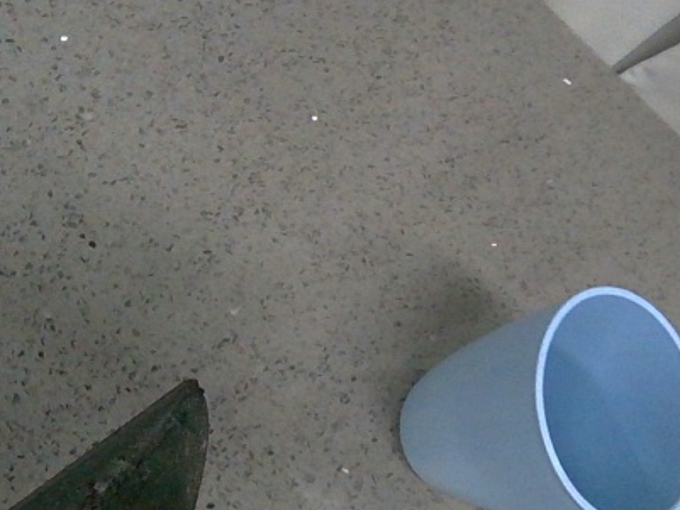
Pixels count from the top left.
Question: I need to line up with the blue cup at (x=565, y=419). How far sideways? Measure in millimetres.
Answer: right by 50 millimetres

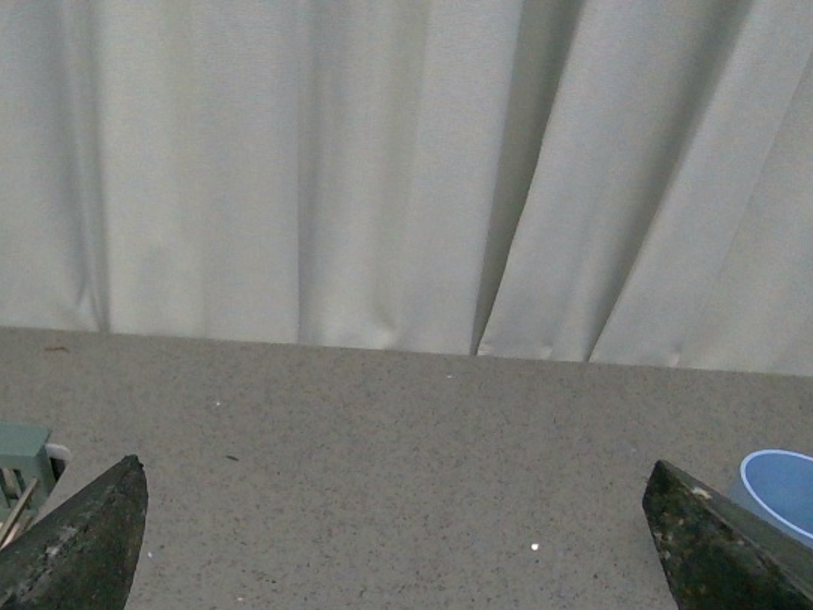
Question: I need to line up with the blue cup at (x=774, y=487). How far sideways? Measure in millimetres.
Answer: right by 278 millimetres

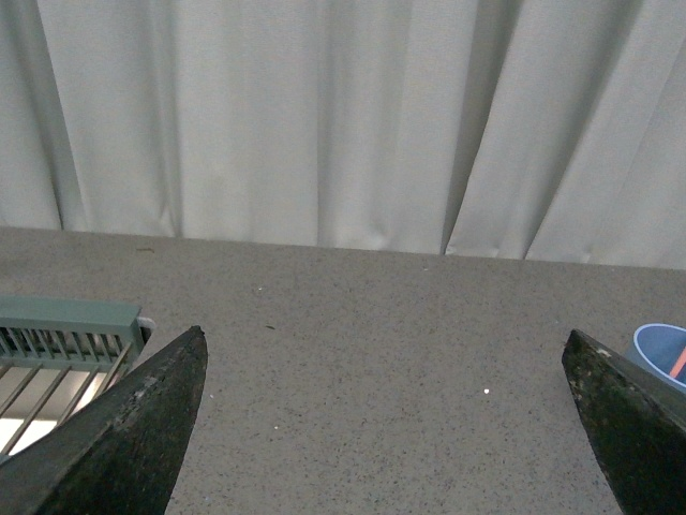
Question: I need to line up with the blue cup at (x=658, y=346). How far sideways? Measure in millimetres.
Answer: right by 282 millimetres

